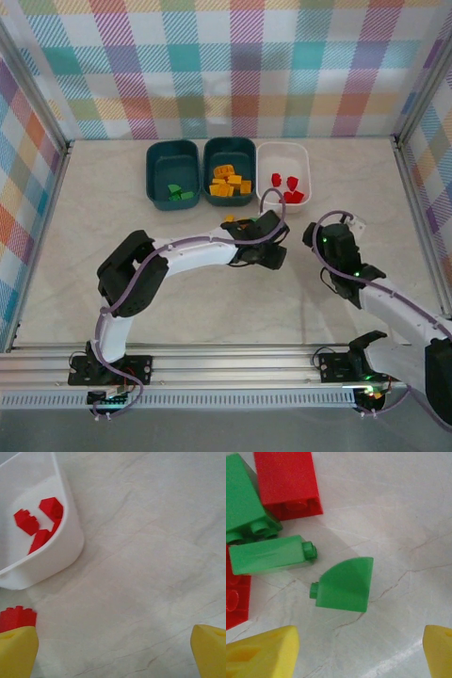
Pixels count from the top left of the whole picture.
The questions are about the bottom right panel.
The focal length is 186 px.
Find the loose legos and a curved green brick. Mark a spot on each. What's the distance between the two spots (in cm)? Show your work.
Loose legos: at (268, 553), depth ≈ 9.9 cm
Curved green brick: at (342, 585), depth ≈ 10.7 cm
Offset in the image plane ≈ 4.4 cm
Depth offset = 10.7 - 9.9 = 0.8 cm
Straight-line distance = √(offset in the image plane² + depth offset²) = √(4.4² + 0.8²) = 4.5 cm
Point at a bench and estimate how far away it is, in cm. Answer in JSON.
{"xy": [437, 523], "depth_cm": 14.3}
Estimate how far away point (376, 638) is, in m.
0.133
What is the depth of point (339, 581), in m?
0.107
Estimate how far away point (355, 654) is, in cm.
13.1
